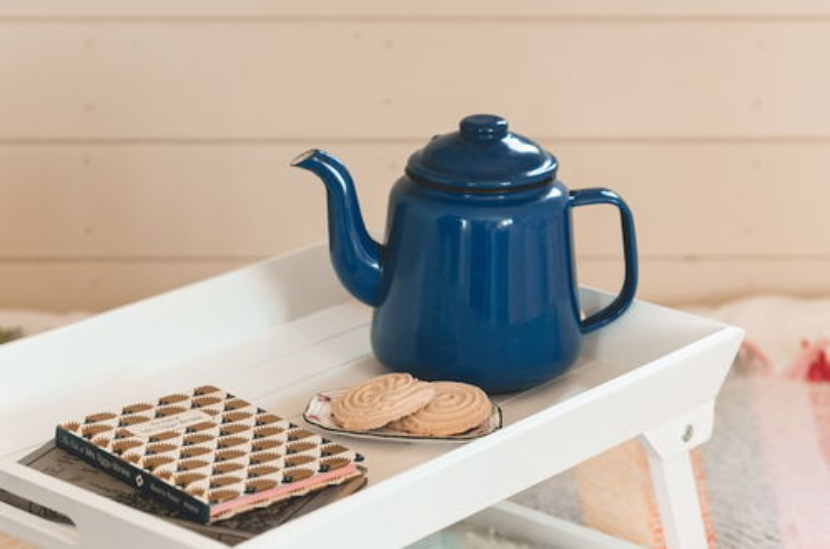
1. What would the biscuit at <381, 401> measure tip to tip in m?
0.07
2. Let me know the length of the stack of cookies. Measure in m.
0.10
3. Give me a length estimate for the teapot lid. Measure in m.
0.10
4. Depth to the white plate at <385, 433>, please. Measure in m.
1.45
